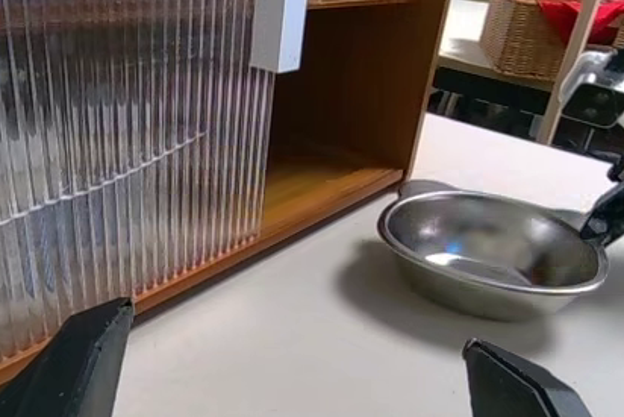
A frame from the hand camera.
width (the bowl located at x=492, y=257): 13.4 centimeters.
